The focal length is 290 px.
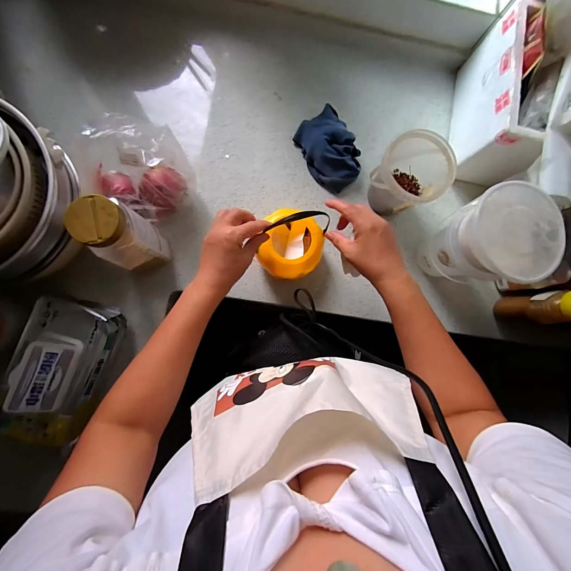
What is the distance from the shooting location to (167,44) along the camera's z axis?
0.603 metres

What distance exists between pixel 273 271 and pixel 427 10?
0.635 m

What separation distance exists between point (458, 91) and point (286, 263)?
1.816 feet

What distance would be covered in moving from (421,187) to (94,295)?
2.091 ft

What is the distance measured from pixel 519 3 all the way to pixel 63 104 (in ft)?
2.787

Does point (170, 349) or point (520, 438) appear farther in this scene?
point (170, 349)

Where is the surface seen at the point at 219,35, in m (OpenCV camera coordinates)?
(-0.137, -0.521, 0.604)

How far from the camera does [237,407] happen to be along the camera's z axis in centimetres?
27.6

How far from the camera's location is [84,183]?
0.454m

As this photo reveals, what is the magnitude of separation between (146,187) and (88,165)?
3.78 inches

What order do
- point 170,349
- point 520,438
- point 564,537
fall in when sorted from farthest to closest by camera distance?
point 170,349, point 520,438, point 564,537

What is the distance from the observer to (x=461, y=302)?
604 mm

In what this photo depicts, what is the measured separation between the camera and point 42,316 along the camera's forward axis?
1.488 ft

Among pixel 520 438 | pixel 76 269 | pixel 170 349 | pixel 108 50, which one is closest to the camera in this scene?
pixel 520 438

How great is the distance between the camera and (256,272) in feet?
1.861

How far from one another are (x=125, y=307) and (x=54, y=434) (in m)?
0.217

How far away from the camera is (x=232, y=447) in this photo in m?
0.233

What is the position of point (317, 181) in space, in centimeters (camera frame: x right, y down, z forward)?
(6.6, -21.2, 59.2)

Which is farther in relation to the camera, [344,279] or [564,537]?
[344,279]

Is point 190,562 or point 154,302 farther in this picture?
point 154,302

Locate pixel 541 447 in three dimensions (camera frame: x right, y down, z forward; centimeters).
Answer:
(20.1, 12.7, 22.7)

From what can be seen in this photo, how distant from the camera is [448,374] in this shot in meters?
0.362

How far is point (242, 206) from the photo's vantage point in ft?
1.897
